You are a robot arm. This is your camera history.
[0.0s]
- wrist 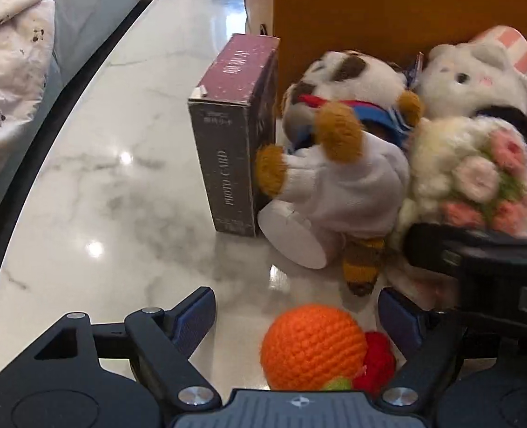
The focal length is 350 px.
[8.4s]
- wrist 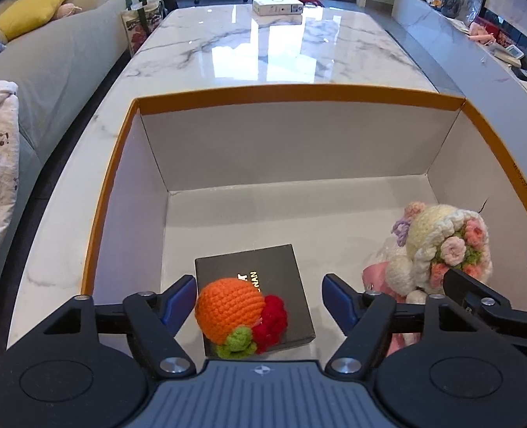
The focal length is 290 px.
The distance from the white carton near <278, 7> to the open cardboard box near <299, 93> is 23 inches.
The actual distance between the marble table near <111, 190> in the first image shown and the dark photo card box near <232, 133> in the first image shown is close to 5 inches.
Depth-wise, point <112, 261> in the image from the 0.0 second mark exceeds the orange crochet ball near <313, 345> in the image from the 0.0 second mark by 3 inches.
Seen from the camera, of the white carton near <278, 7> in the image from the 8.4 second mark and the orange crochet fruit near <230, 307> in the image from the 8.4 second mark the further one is the white carton.
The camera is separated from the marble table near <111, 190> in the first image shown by 8 inches.
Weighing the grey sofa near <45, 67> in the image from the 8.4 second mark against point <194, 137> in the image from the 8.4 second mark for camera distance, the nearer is point <194, 137> in the image from the 8.4 second mark.
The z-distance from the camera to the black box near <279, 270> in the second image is 8 inches.
